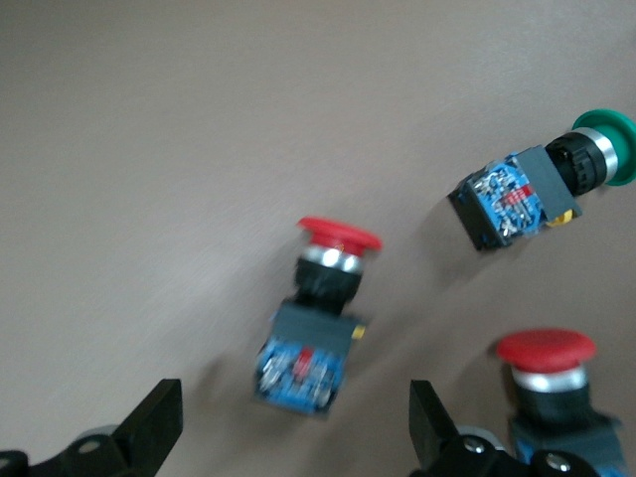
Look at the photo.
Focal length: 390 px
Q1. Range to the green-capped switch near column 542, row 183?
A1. I'd say 7 in.

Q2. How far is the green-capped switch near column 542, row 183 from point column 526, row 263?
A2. approx 2 in

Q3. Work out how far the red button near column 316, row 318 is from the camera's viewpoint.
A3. 6 in or so.

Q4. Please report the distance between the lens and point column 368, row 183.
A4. Roughly 8 in.

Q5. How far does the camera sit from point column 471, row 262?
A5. About 8 in.

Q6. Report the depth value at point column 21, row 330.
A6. Close to 7 in.

